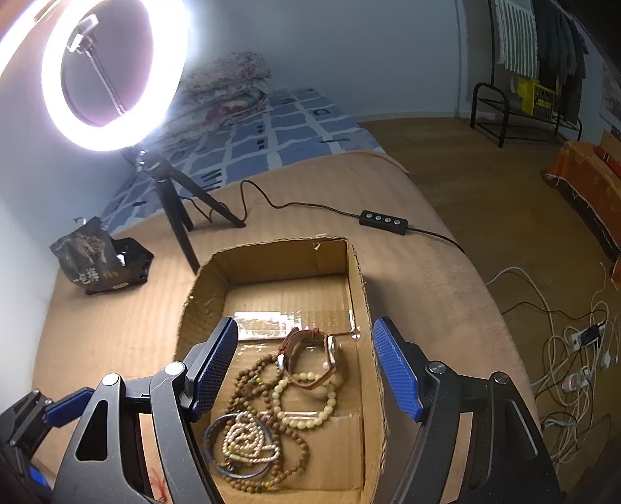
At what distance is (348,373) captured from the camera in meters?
0.21

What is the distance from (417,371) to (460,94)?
208.6 cm

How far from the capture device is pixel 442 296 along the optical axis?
24.5 cm

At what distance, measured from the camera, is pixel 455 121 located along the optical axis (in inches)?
51.28

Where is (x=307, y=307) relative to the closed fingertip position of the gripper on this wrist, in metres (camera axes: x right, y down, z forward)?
(0.001, 0.019, 0.136)

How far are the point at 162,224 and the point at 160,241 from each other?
0.195ft

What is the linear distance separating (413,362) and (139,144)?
14.19 inches

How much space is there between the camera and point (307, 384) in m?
0.19

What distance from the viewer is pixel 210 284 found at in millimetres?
266

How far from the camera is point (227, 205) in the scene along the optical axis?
447mm

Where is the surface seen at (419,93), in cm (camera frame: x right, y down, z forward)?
(80.8, -117.0, 126.0)

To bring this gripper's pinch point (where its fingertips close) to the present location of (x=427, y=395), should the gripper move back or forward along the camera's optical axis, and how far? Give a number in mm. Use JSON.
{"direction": "back", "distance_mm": 65}

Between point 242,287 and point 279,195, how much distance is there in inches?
8.00

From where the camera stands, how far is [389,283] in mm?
271

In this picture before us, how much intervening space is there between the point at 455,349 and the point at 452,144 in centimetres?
137.1

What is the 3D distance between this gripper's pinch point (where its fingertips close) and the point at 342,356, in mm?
118

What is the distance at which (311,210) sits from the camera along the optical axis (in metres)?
0.39

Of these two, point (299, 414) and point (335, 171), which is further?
point (335, 171)

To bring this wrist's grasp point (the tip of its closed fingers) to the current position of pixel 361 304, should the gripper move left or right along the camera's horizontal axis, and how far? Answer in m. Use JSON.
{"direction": "right", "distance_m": 0.049}

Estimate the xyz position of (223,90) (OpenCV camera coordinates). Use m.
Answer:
(-0.339, -0.693, 0.771)

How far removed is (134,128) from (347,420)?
0.40 meters

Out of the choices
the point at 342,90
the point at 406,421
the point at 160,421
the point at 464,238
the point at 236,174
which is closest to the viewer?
the point at 160,421

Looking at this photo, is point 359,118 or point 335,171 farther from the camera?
point 359,118

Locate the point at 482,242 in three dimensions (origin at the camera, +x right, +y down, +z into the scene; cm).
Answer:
(61.1, -5.1, 66.1)

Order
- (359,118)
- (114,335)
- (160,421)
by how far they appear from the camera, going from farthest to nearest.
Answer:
(359,118) > (114,335) > (160,421)

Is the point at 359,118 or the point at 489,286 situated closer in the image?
the point at 489,286

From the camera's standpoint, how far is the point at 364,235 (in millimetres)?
326
